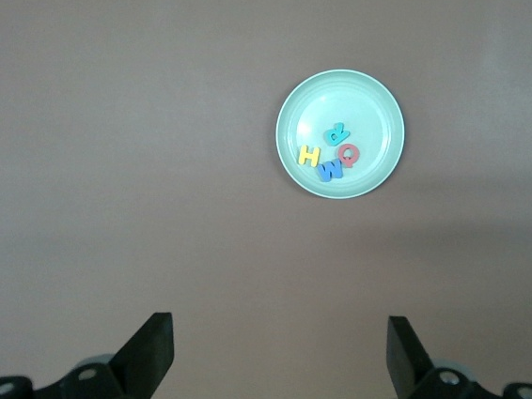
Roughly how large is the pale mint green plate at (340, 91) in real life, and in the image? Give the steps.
True size ≈ 19.9 cm
Edge pixels: (340, 69), (340, 198)
Size in the image = 198 − 69 = 129 px
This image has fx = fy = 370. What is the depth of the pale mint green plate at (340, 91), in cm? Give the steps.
Distance = focal length × true size ÷ size in the image = 370 × 19.9 ÷ 129 = 57.1 cm
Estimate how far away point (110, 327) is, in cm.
65.5
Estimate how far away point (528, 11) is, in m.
0.553
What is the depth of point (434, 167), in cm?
59.1
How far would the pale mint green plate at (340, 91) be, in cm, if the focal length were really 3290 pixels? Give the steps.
Distance = focal length × true size ÷ size in the image = 3290 × 19.9 ÷ 129 = 507.5 cm
